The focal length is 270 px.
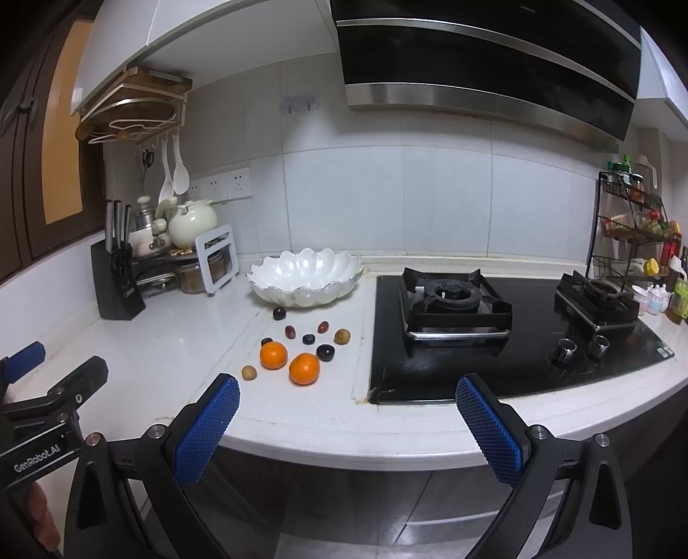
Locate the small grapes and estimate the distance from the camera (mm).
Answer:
[325,352], 408 mm

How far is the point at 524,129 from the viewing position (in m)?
0.53

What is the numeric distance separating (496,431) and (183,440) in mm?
101

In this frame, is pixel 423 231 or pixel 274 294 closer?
pixel 274 294

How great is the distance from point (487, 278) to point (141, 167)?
1150mm

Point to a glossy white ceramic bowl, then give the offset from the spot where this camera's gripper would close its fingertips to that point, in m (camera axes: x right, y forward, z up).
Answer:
[306, 279], offset (-0.113, 0.583, 0.080)

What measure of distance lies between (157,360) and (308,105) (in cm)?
72.7

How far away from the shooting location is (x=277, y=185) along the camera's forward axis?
0.71 m

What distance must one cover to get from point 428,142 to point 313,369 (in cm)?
62.9

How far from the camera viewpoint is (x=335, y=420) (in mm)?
306

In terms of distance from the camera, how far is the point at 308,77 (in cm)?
55.1

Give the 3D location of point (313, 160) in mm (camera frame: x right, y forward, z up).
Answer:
(-95, 665, 374)

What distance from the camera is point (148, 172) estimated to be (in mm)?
616

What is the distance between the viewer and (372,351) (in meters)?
0.43

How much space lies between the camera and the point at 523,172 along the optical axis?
592 millimetres

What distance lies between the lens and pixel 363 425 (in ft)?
0.98

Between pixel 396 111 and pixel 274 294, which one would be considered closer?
pixel 274 294

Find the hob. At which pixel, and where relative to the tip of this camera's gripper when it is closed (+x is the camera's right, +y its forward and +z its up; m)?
(474,366), offset (0.197, 0.242, -0.074)

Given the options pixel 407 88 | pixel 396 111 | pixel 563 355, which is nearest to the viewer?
pixel 563 355

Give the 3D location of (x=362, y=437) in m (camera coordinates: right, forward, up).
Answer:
(0.018, 0.281, -0.168)
